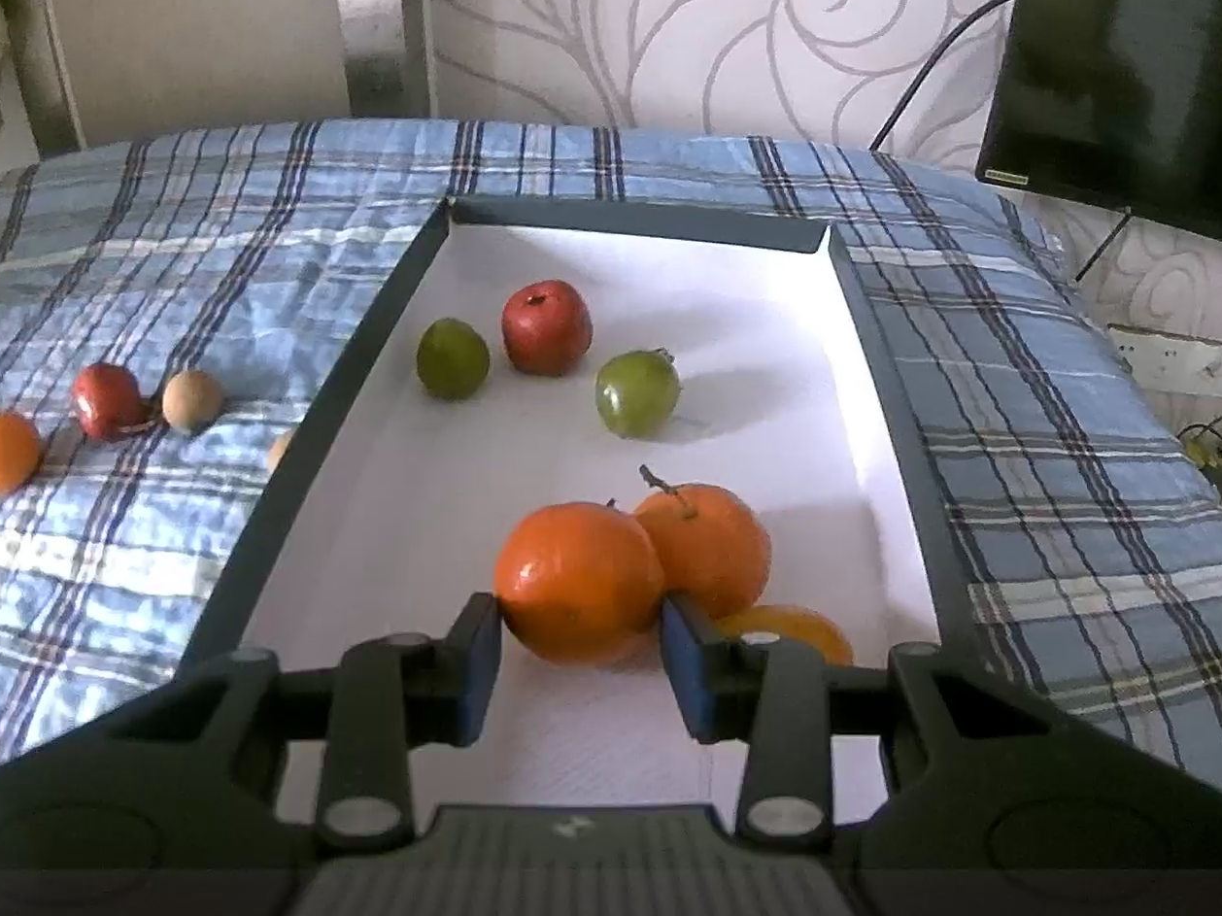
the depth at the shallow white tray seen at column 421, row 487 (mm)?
231 mm
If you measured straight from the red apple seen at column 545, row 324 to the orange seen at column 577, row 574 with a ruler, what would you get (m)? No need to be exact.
0.13 m
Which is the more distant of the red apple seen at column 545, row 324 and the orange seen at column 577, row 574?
The red apple
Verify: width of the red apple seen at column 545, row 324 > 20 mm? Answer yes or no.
Yes
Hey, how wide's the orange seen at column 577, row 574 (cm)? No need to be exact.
3 cm
